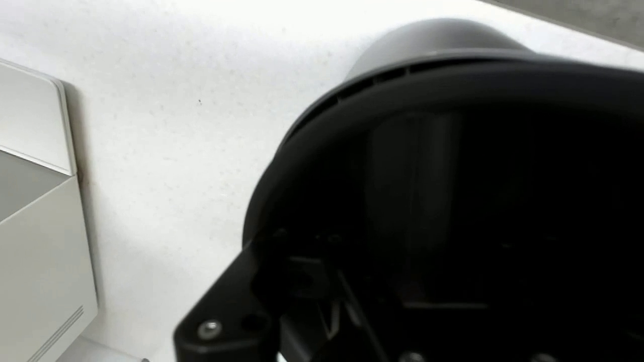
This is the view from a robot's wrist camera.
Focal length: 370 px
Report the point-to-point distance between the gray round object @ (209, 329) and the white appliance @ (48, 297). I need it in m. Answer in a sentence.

The white appliance @ (48, 297) lies at a distance from the gray round object @ (209, 329) of about 0.416 meters.

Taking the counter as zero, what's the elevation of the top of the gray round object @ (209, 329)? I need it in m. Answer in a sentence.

The top of the gray round object @ (209, 329) is 0.224 meters above the counter.

